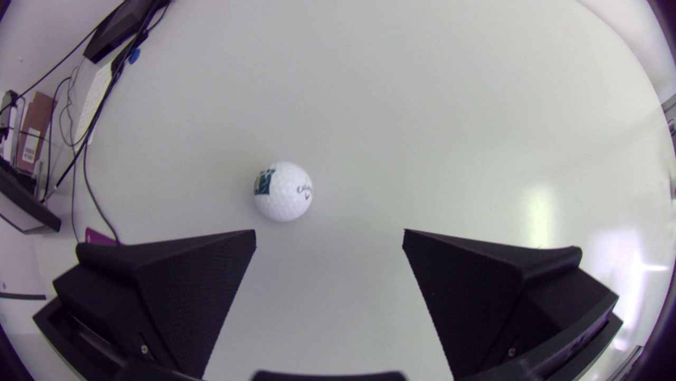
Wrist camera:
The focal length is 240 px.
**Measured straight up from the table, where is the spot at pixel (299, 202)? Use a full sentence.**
The spot at pixel (299, 202) is 3.3 cm above the table.

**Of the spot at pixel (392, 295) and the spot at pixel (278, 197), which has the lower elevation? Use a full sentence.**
Of the spot at pixel (392, 295) and the spot at pixel (278, 197), the spot at pixel (392, 295) is lower.

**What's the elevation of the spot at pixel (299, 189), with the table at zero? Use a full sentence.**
Measured up from the table, the spot at pixel (299, 189) is at 3.6 cm.

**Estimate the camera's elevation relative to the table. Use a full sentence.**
The lens's height over the table is 18.9 cm.

